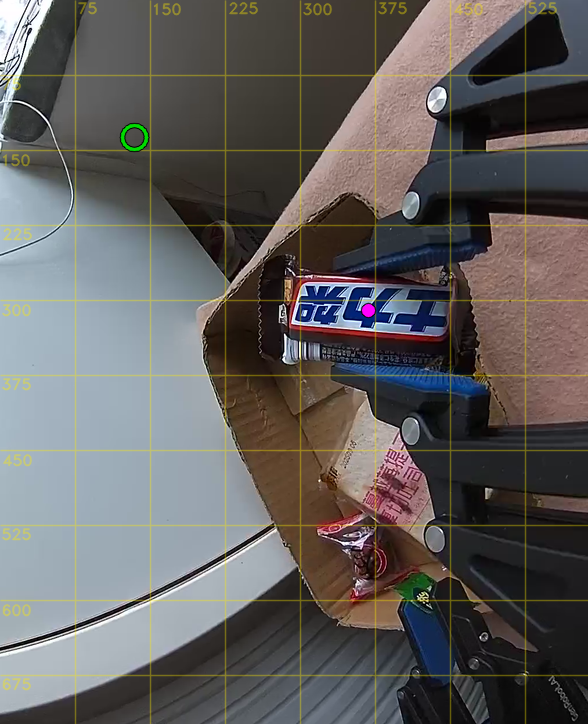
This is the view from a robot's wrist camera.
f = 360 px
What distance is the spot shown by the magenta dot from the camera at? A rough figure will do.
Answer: roughly 11 cm
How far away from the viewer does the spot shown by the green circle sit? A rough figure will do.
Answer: roughly 49 cm
